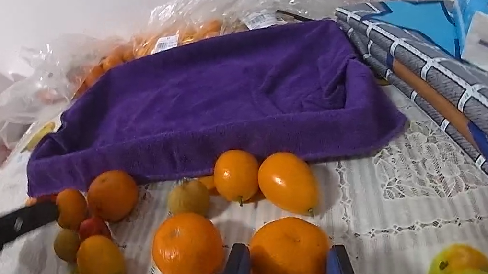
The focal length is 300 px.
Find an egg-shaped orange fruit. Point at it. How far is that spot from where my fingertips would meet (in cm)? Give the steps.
Where the fingertips would meet: pixel (289, 258), depth ≈ 12.9 cm
Egg-shaped orange fruit: pixel (287, 181), depth ≈ 16.7 cm
Forward = object depth - fingertip depth = 16.7 - 12.9 = 3.8 cm
Right of the fingertips ≈ -0.1 cm
Down from the fingertips ≈ -3.4 cm
Distance = √(forward² + right² + down²) = √(3.8² + (-0.1)² + (-3.4)²) = 5.1 cm
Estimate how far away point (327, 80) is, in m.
0.245
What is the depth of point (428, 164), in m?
0.188
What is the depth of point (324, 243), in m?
0.124
